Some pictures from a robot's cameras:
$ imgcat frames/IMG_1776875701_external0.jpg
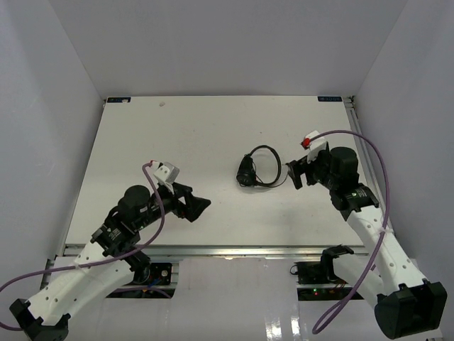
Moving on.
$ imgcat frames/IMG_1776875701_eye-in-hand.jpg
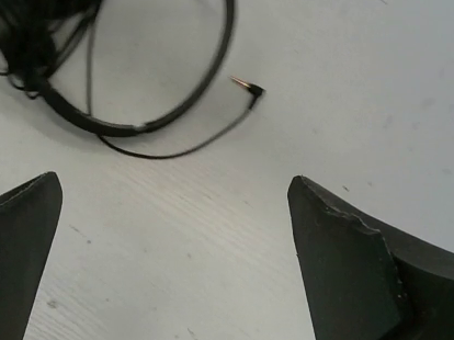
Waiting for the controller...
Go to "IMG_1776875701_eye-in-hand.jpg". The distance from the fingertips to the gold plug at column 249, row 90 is 21.1 cm.
